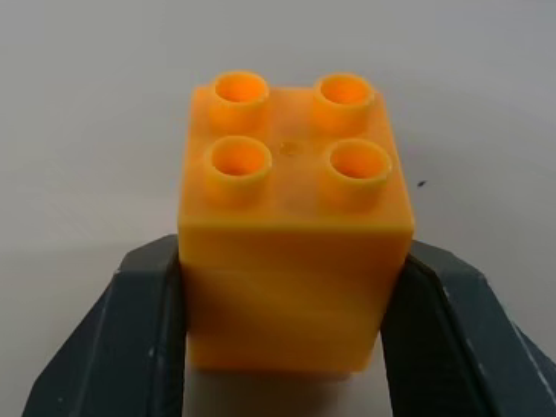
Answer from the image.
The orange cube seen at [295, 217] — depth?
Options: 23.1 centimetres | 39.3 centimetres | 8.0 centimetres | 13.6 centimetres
8.0 centimetres
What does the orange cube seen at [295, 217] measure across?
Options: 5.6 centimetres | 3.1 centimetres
3.1 centimetres
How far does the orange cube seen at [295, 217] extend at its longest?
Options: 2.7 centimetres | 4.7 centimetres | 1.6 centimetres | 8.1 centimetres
4.7 centimetres
